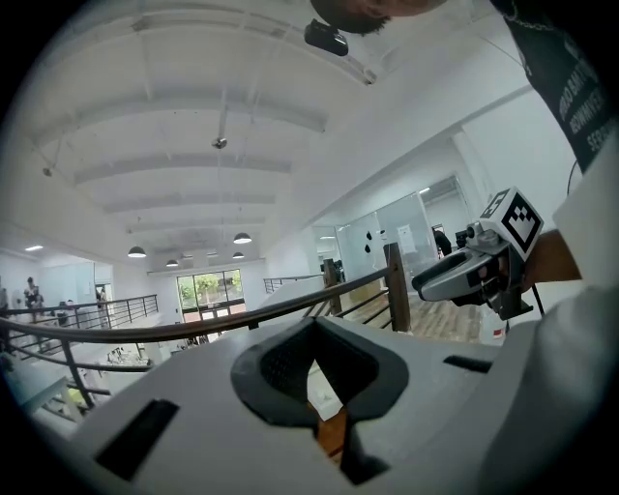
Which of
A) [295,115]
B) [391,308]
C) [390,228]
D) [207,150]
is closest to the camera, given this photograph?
[391,308]

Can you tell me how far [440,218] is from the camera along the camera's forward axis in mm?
4988

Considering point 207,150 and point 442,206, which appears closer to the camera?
point 207,150

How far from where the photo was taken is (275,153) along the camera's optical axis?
3.055 m

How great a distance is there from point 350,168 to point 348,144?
0.426 m

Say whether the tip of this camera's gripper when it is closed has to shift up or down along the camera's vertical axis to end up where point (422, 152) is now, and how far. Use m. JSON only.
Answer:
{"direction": "up", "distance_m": 1.207}

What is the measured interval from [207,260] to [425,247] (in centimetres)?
788.5

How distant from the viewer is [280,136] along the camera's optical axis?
2.587 metres

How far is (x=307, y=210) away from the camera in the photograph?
334.8cm

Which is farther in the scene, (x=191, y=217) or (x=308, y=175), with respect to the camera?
(x=191, y=217)

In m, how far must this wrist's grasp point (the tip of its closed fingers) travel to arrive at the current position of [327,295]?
0.990

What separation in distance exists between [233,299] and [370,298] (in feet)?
22.354

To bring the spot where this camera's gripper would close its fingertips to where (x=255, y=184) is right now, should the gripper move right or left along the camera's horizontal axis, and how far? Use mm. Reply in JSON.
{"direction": "left", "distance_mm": 1675}

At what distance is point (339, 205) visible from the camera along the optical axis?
2.770 metres

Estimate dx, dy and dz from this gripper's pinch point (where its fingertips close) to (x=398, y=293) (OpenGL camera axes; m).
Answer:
(1.112, -0.563, -1.565)

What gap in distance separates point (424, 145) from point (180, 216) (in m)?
6.652

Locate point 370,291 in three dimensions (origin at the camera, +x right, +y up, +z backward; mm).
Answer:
(1707, -1330, -3970)

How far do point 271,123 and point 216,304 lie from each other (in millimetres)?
7241

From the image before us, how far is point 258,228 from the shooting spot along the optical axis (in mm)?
6548

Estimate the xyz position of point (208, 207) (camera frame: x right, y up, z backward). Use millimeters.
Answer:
(-3485, 1297, -4231)

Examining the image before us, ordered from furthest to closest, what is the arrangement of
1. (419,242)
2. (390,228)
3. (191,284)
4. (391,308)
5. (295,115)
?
(191,284) > (390,228) > (419,242) > (295,115) > (391,308)

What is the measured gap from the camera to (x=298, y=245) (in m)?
4.241

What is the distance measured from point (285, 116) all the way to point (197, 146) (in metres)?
1.911

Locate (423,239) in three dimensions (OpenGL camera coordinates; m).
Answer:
(2.664, 0.157, -3.015)

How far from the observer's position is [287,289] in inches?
98.54

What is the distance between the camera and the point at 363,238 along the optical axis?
15.054 feet

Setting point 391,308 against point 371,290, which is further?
point 371,290
